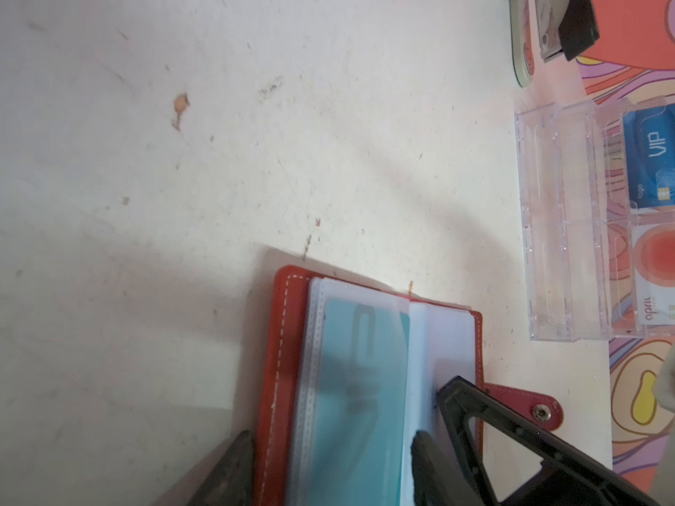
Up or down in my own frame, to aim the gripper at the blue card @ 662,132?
Up.
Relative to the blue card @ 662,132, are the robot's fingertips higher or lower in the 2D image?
Lower.
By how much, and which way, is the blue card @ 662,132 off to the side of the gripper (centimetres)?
Right by 30.7 centimetres.
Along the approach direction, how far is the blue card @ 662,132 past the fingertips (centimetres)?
24.7 centimetres.
